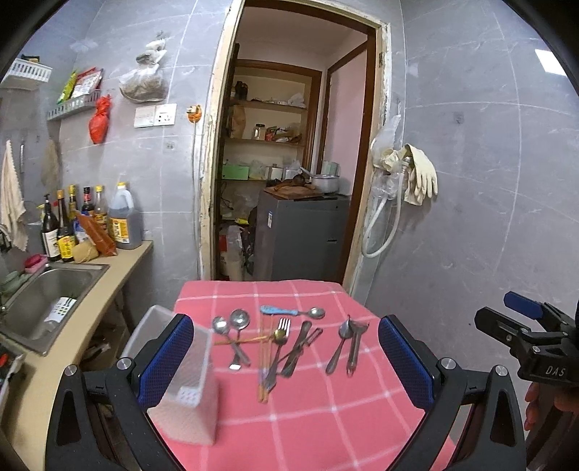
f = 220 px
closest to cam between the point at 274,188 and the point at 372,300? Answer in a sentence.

Of the point at 274,188 and the point at 372,300, the camera is closer to the point at 372,300.

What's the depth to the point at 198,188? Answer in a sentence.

The camera sees the point at 198,188 at a depth of 77.2 cm.

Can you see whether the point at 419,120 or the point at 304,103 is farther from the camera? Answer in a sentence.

Of the point at 419,120 and the point at 304,103, the one farther from the camera is the point at 304,103.

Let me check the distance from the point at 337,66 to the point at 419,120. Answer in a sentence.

The distance separating the point at 337,66 and the point at 419,120 is roughly 122.9 cm.

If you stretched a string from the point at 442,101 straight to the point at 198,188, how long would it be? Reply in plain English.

Straight-line distance, the point at 442,101 to the point at 198,188: 103.2 cm.

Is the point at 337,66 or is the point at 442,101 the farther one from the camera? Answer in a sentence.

Ranking the point at 337,66 and the point at 442,101 by depth, the farther comes out as the point at 337,66.

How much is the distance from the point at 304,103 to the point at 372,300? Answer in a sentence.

The distance of the point at 304,103 from the point at 372,300 is about 184.7 cm.

